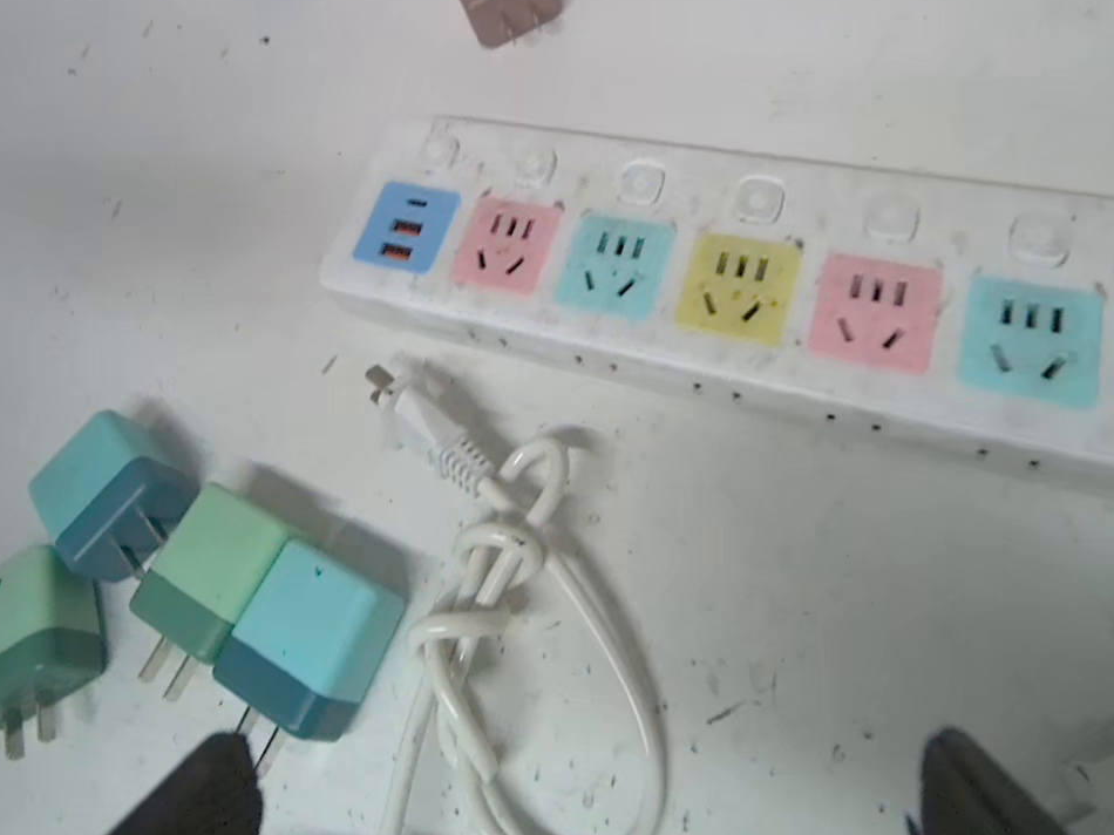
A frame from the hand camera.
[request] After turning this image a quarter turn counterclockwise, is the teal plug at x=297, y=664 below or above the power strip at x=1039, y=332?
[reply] below
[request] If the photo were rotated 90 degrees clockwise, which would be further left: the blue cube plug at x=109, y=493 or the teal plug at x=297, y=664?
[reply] the teal plug
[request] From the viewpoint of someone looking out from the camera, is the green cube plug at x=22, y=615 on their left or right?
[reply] left
